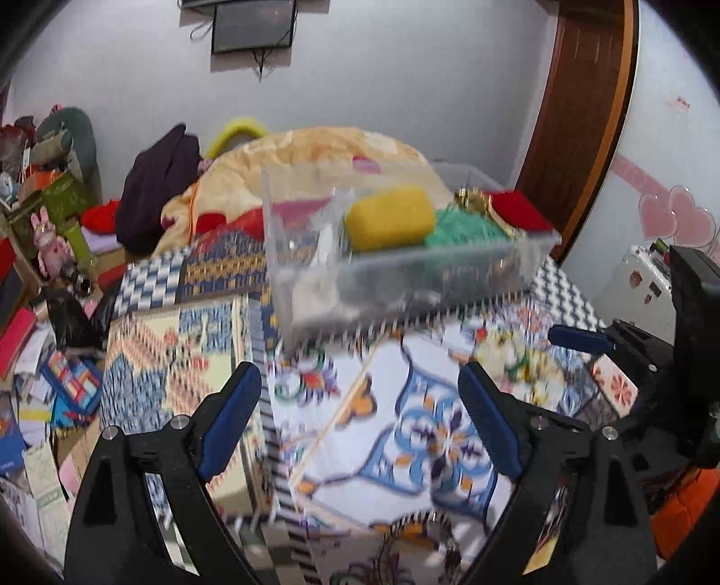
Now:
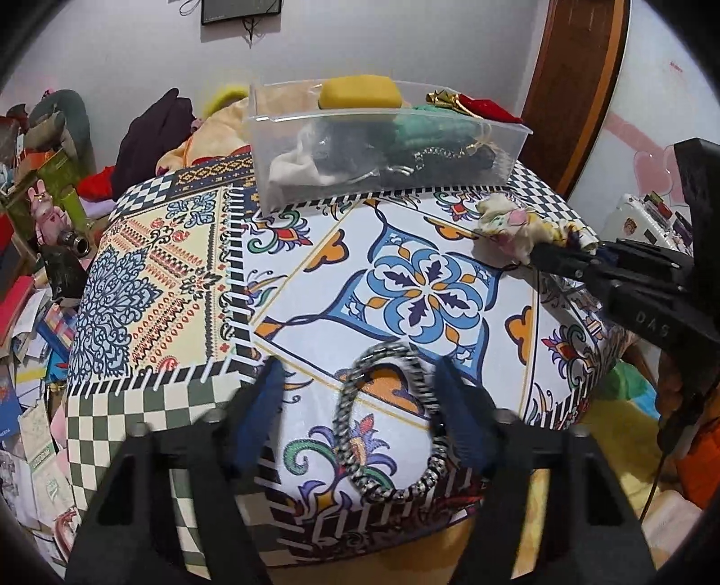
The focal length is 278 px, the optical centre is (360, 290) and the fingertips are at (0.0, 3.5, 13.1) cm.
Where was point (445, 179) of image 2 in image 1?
[470, 295]
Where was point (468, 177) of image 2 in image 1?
[492, 289]
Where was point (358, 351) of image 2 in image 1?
[387, 506]
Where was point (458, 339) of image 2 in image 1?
[471, 487]
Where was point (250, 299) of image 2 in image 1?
[286, 457]
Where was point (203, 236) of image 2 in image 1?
[225, 371]
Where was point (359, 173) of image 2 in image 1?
[385, 306]
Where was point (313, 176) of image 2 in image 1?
[338, 314]
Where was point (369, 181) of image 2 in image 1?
[394, 312]
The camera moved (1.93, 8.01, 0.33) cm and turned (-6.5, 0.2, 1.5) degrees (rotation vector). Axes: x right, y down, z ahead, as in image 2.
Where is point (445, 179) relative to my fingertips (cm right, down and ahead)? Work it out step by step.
Match in image 1: (470, 295)
Lens distortion: too large to triangulate
Depth by eye: about 23.1 cm
Right of the camera: about 7.8 cm
Down from the camera: about -10.2 cm
From the fingertips = (right, down, depth) - fingertips = (7.8, -10.2, 23.1) - (0.0, 3.5, 13.1) = (7.8, -13.7, 10.0) cm
Between the fingers? no
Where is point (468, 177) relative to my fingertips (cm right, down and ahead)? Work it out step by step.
Match in image 1: (492, 289)
Lens distortion: too large to triangulate
Depth by eye: about 23.7 cm
Right of the camera: about 10.4 cm
Down from the camera: about -10.9 cm
From the fingertips = (right, down, depth) - fingertips = (10.4, -10.9, 23.7) - (0.0, 3.5, 13.1) = (10.4, -14.4, 10.6) cm
Between the fingers? no
